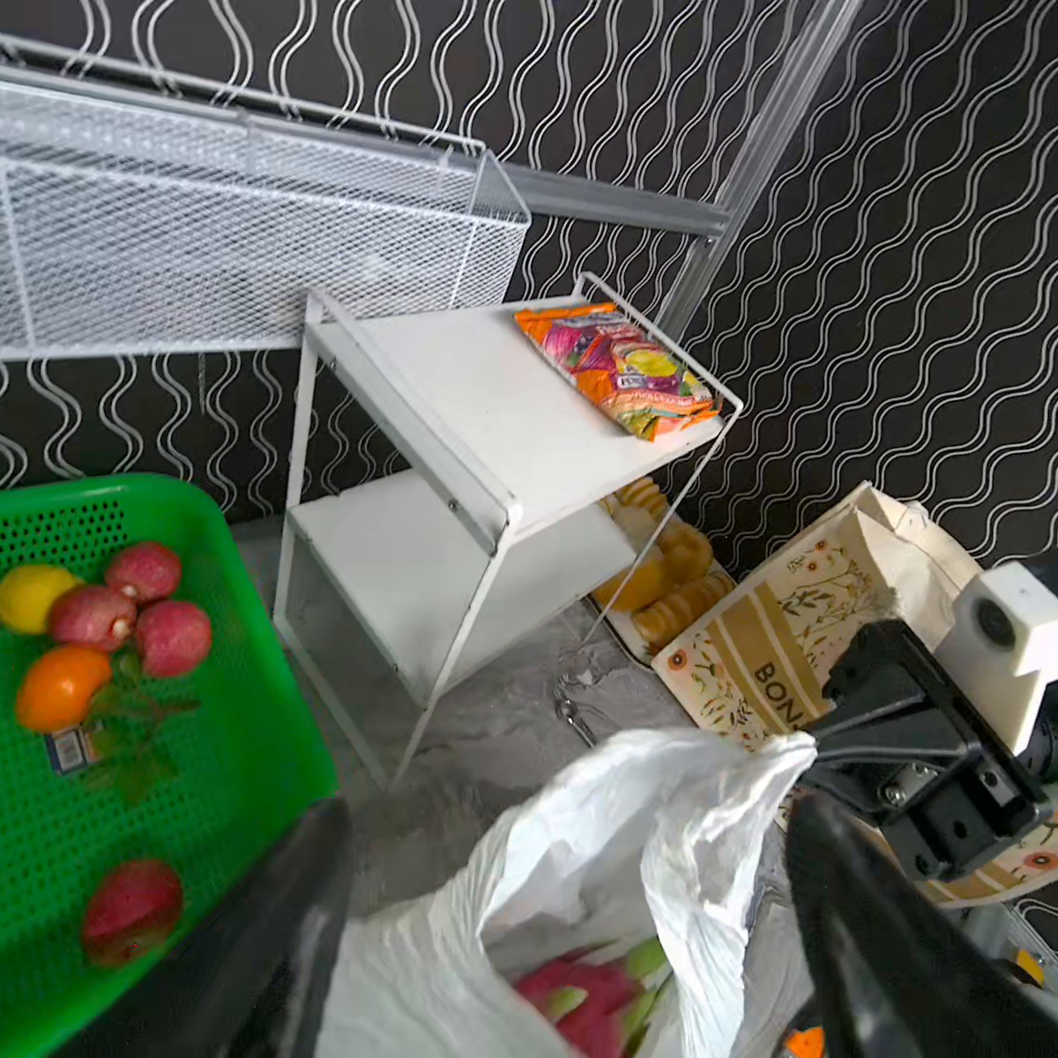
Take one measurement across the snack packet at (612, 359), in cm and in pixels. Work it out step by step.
Real size ≈ 14.6 cm
Edges: (556, 310), (690, 427)
Apparent size = sqrt((690 - 556)^2 + (427 - 310)^2) = 178 px
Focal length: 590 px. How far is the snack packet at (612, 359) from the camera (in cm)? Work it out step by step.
Distance from the camera = focal length * real size / apparent size = 590 * 14.6 / 178 = 48.4 cm
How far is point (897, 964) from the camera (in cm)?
7.8
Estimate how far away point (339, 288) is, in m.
0.417
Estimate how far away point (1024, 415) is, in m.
0.627
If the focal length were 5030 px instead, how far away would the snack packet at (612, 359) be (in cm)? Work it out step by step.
Distance from the camera = focal length * real size / apparent size = 5030 * 14.6 / 178 = 412.6 cm
